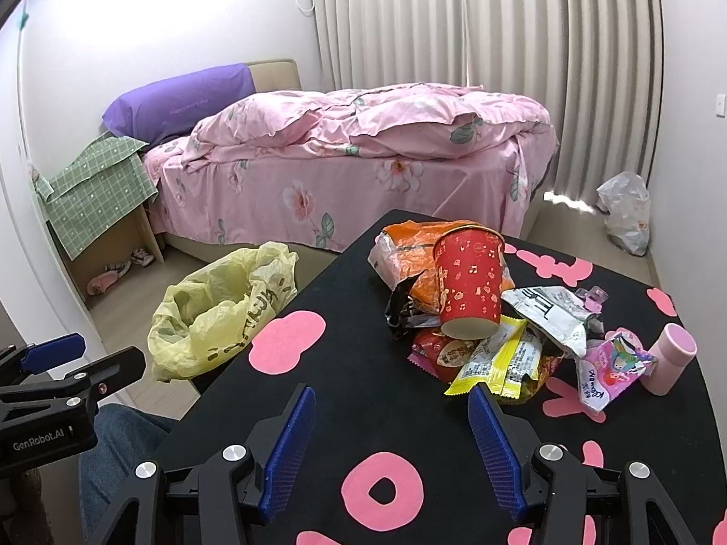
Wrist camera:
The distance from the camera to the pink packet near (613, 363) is 269 millimetres.
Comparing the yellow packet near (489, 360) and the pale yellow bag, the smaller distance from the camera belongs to the yellow packet.
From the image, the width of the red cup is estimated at 53 millimetres.
